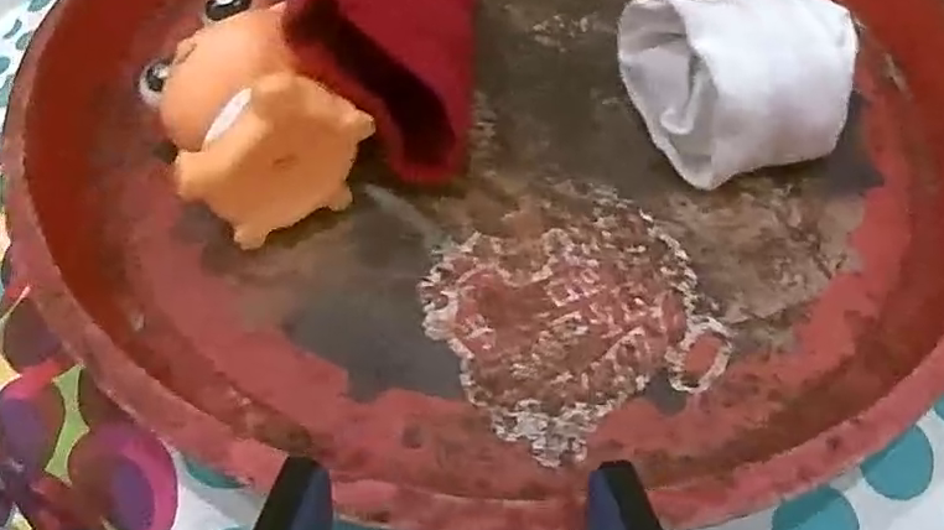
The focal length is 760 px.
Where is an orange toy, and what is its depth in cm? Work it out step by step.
Pixel: (265, 143)
Opposite edges: (175, 185), (308, 78)
Size in the image = √((308 − 175)² + (185 − 78)²) = 171 px
True size ≈ 4.2 cm
Distance = focal length × true size / size in the image = 760 × 4.2 / 171 = 18.7 cm
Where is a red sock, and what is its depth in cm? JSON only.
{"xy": [382, 3], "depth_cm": 19.2}
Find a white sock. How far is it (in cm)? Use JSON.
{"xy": [740, 81], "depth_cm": 18.9}
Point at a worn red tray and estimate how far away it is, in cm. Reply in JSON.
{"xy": [471, 344], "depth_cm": 19.6}
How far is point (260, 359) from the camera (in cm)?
19.4
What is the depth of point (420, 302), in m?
0.204
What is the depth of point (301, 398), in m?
0.188
